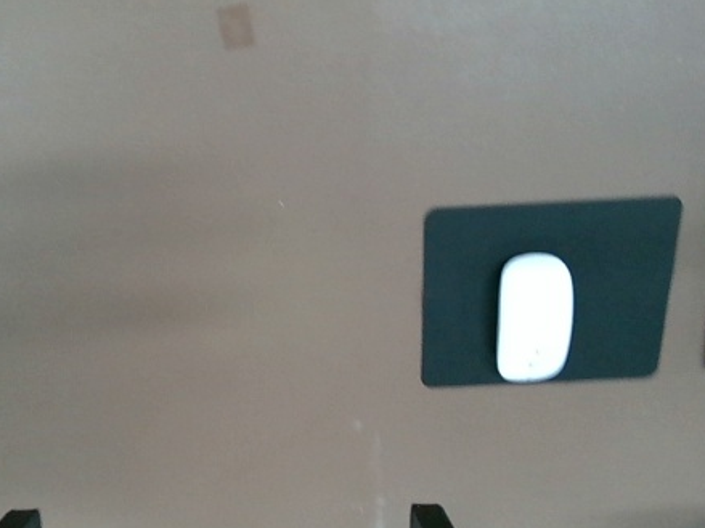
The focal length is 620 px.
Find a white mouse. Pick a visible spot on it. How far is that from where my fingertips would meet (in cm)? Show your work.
Where the fingertips would meet: pixel (229, 518), depth ≈ 16.4 cm
White mouse: pixel (537, 284), depth ≈ 51.0 cm
Forward = object depth − fingertip depth = 51.0 − 16.4 = 34.6 cm
Right of the fingertips ≈ 23.1 cm
Down from the fingertips ≈ -6.1 cm
Straight-line distance = √(forward² + right² + down²) = √(34.6² + 23.1² + (-6.1)²) = 42.0 cm
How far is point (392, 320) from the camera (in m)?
0.534
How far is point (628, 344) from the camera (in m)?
0.537
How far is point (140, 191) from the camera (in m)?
0.502
